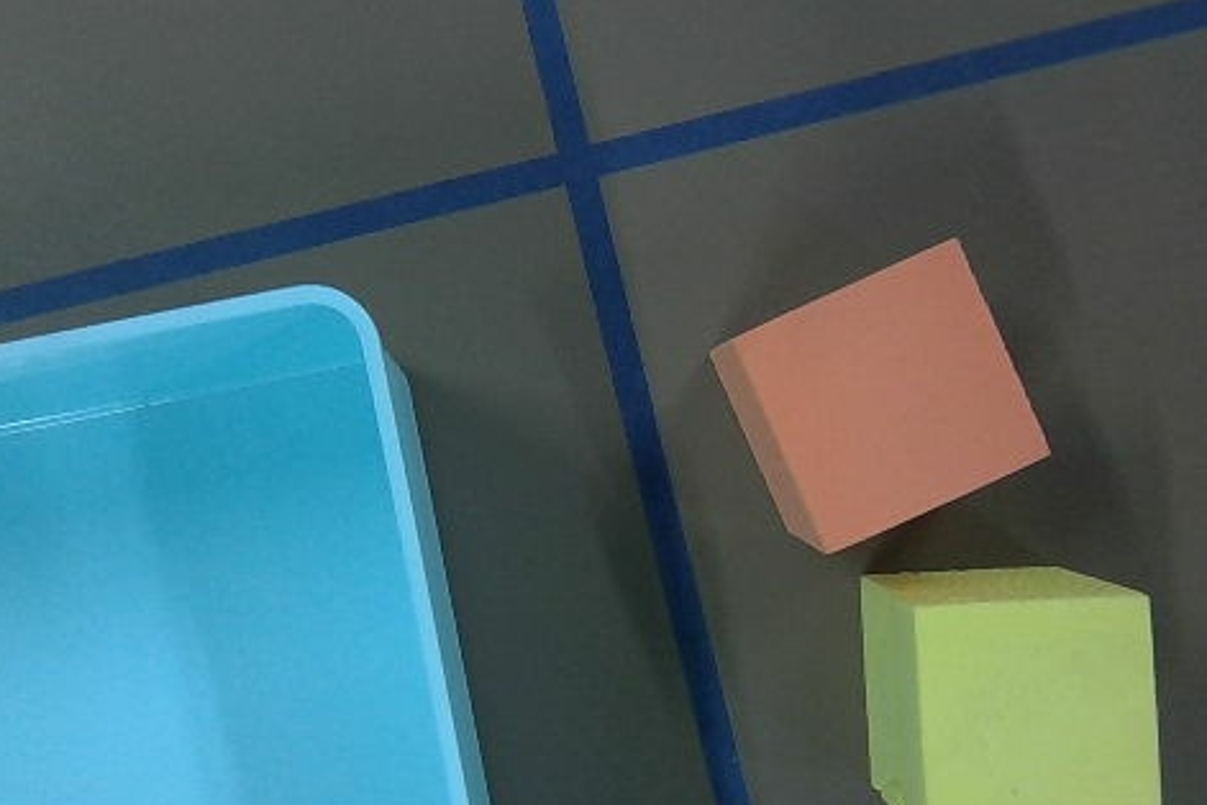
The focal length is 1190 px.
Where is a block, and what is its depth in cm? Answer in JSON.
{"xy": [880, 403], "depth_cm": 30.7}
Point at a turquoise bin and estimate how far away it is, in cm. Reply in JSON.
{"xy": [111, 749], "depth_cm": 37.0}
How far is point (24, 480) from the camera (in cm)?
36.7
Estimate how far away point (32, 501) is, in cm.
36.8
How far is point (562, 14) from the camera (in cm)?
36.4
